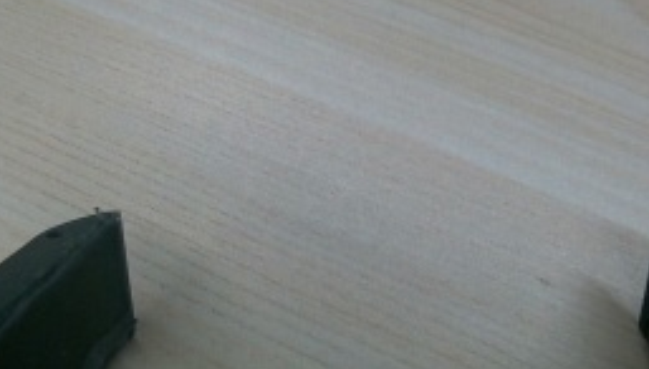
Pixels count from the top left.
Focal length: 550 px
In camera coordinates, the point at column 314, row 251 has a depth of 10.7 cm.
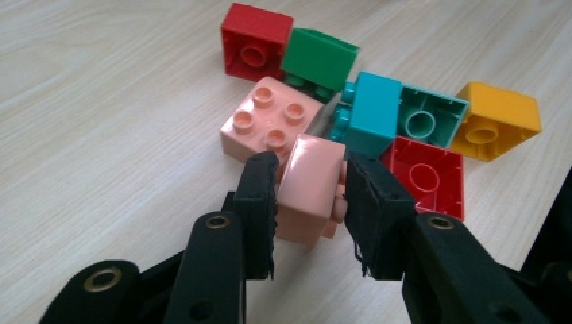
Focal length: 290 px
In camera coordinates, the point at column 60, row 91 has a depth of 14.8 cm.
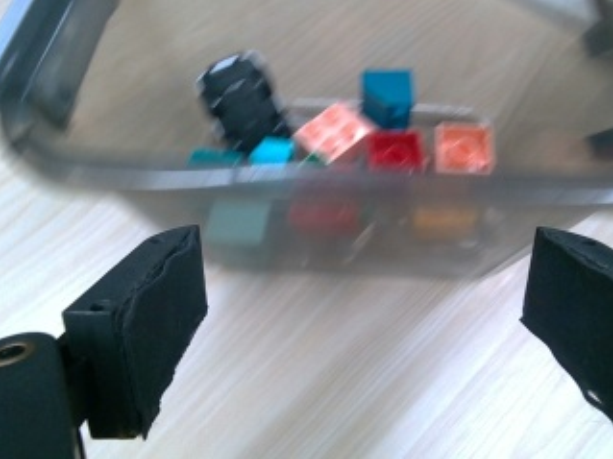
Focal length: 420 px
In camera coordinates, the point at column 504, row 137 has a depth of 27.8 cm.
